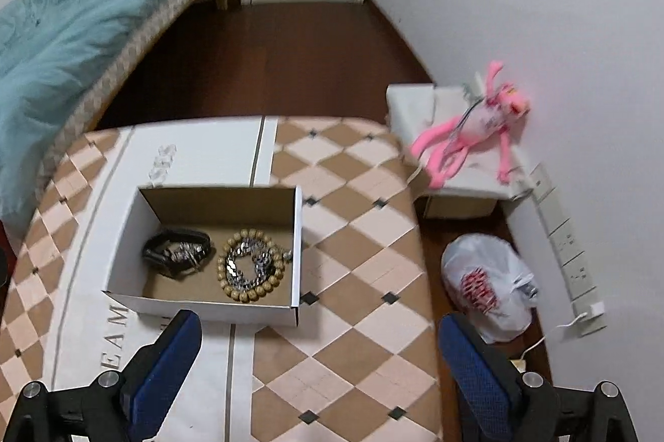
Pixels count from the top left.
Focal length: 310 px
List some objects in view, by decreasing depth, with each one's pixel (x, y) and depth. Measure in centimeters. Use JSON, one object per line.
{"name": "pink panther plush toy", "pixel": [452, 141], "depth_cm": 77.5}
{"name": "white wall socket", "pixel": [542, 185], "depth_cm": 64.1}
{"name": "white plastic bag", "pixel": [484, 273], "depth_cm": 63.1}
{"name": "white wall socket", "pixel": [553, 215], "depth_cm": 60.9}
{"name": "white wall socket", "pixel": [566, 246], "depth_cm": 56.5}
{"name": "white wall socket", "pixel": [578, 278], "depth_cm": 52.1}
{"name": "white cardboard box", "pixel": [219, 211], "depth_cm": 32.4}
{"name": "black leather bracelet", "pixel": [173, 252], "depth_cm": 32.3}
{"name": "wooden bead bracelet", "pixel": [269, 260], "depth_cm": 32.1}
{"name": "silver metal chain", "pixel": [263, 260], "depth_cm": 32.1}
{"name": "silver metal chain", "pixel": [195, 253], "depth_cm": 31.0}

